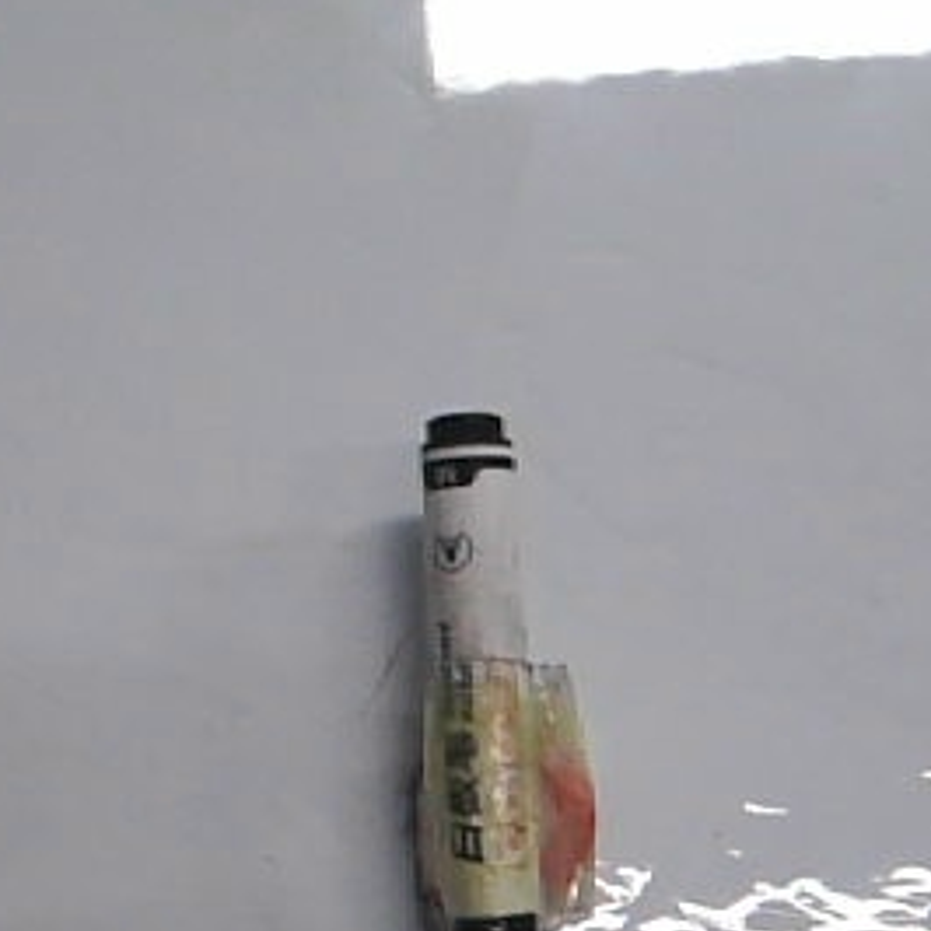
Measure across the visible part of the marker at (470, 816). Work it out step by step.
Real size ≈ 1.9 cm
Edges: (421, 818), (539, 815)
Size in pixels = √((539 − 421)² + (818 − 815)²) = 118 px
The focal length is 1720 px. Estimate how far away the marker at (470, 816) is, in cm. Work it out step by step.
Distance = focal length × real size ÷ size in pixels = 1720 × 1.9 ÷ 118 = 27.7 cm
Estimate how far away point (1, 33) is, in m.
0.291
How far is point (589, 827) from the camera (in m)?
0.285
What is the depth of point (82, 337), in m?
0.291
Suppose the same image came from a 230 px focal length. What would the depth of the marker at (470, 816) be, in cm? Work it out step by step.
Distance = focal length × real size ÷ size in pixels = 230 × 1.9 ÷ 118 = 3.7 cm
